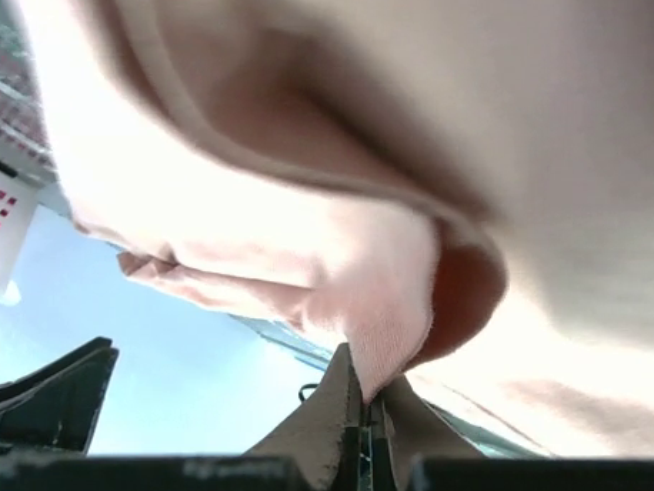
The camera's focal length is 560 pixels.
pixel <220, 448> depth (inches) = 36
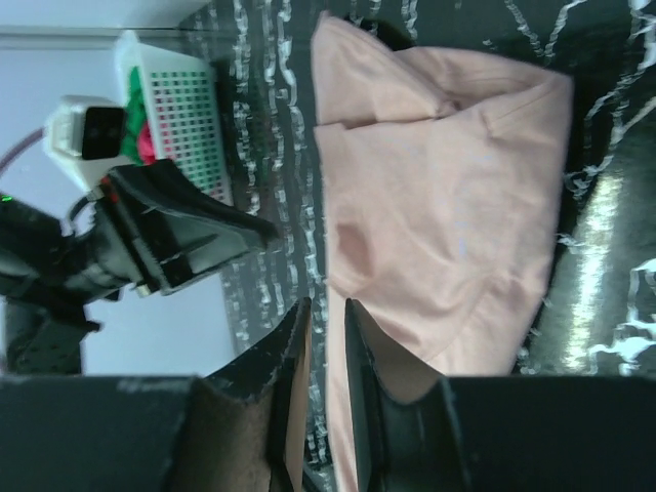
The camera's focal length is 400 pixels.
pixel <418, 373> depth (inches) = 3
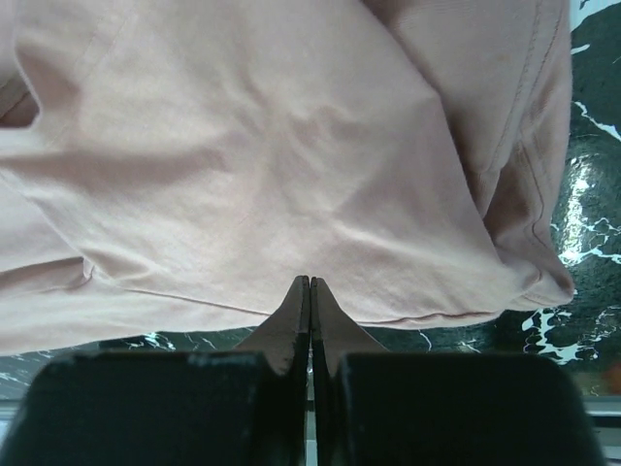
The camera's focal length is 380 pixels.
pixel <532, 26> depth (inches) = 4
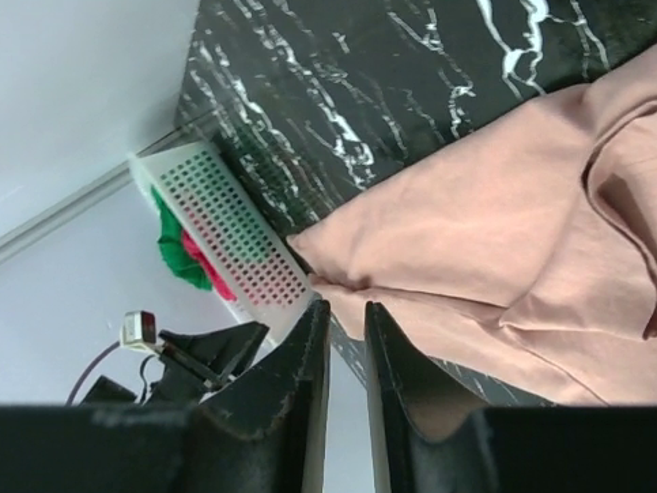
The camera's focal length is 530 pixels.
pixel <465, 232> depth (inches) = 14
